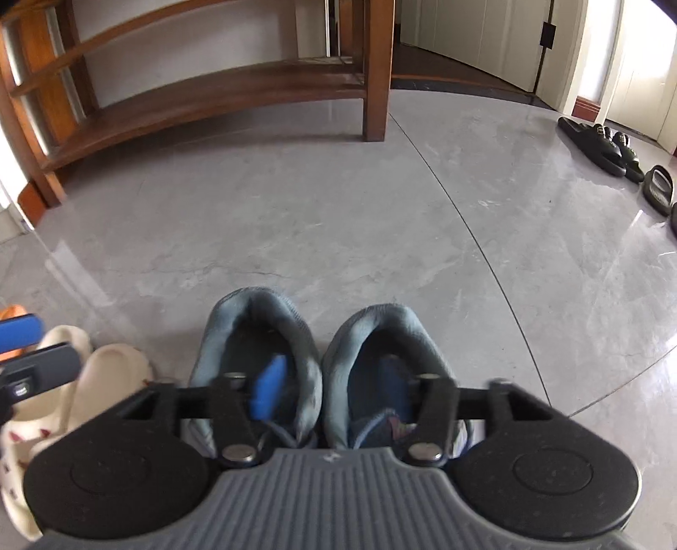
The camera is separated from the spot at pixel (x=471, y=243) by 14.1 in.
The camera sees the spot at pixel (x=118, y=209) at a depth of 16.5 in.
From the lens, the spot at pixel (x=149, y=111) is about 17.5 in away.
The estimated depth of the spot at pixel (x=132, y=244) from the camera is 14.5 in.
